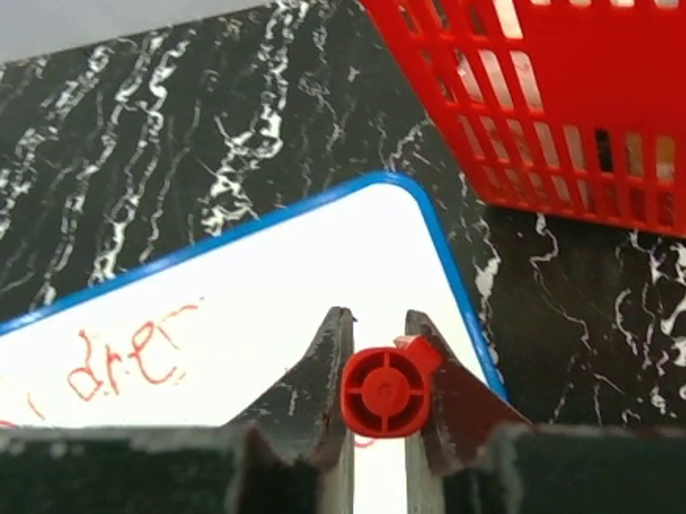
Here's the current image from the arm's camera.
the spot at (565,102) or the red marker seen at (386,392) farther away: The spot at (565,102).
distance from camera to the spot at (614,107): 10.5 inches.
the spot at (537,206) distance to camera: 15.2 inches.
depth reading for the spot at (247,159): 21.1 inches.
the spot at (142,29) depth: 28.0 inches.
camera depth of the spot at (328,184): 19.1 inches.
the spot at (379,258) depth (from camera): 10.6 inches.
distance between the spot at (614,107) and the red marker seen at (386,392): 8.9 inches.
